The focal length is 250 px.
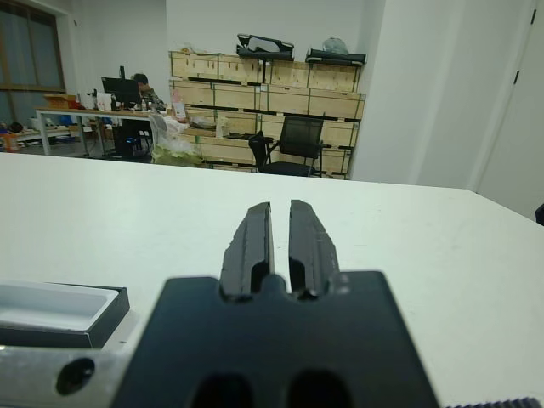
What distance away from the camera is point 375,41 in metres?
2.42

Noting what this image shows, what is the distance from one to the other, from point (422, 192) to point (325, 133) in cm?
239.5

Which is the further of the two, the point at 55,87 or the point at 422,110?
the point at 55,87

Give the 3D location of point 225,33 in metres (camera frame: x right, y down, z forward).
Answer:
(-0.676, -2.257, 3.069)

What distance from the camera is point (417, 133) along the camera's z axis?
2580 millimetres

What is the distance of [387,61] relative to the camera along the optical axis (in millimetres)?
2420

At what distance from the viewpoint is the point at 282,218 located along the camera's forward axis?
0.42 metres

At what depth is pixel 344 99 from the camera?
271.9cm

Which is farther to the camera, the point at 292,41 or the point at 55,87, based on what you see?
the point at 55,87

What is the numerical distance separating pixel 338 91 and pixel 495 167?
68.24 inches

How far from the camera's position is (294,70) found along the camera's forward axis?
9.257ft

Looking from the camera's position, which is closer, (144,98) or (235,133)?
(235,133)

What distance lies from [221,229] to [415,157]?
2.83 metres

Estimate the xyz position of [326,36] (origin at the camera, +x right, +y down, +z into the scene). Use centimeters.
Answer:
(54.7, -217.4, 299.9)

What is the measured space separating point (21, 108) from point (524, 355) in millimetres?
5691

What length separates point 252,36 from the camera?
266.8 centimetres

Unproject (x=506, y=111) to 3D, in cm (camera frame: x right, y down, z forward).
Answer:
(214.8, -101.4, 235.4)

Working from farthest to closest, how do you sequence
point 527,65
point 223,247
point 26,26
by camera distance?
point 26,26
point 527,65
point 223,247

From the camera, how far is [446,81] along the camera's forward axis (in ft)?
7.83

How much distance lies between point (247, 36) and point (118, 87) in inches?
81.54

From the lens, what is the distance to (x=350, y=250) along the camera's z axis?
333 millimetres

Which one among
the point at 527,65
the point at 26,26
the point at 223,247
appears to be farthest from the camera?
the point at 26,26

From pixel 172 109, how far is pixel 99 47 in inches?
85.25
